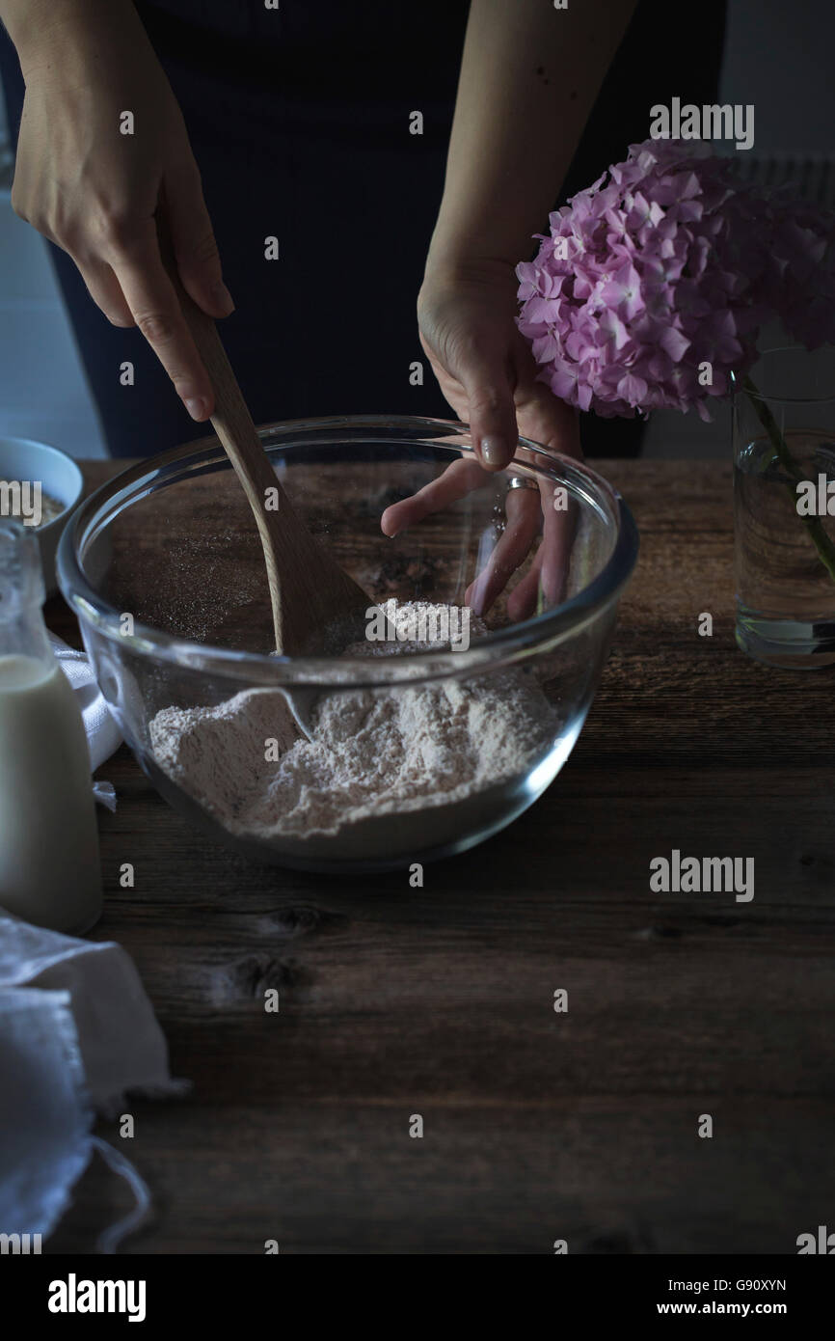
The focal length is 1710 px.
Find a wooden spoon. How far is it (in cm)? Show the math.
Location: (281, 526)
Edge pixels: (160, 228), (309, 735)
Size in pixels = sqrt((309 - 160)^2 + (735 - 228)^2) = 528 px
True size: about 24.0 cm
Distance from the camera = focal length * true size / size in pixels = 1710 * 24.0 / 528 = 77.7 cm
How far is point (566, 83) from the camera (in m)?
0.887
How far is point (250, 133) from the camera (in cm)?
105.4
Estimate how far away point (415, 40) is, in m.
1.008
